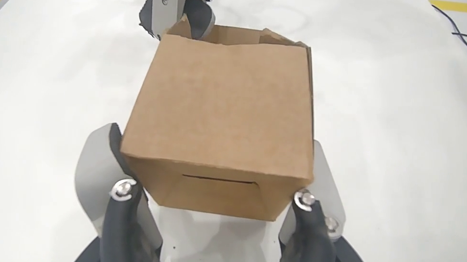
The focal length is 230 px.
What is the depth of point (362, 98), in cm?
20.6
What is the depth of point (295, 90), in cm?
10.6
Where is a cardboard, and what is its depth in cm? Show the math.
Pixel: (219, 136)
Edge pixels: (133, 108), (312, 131)
Apparent size = √((312 - 133)² + (131 - 108)²) = 180 px
Actual size ≈ 7.8 cm
Depth = focal length × actual size / apparent size = 230 × 7.8 / 180 = 10.0 cm
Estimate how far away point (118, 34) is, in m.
0.26
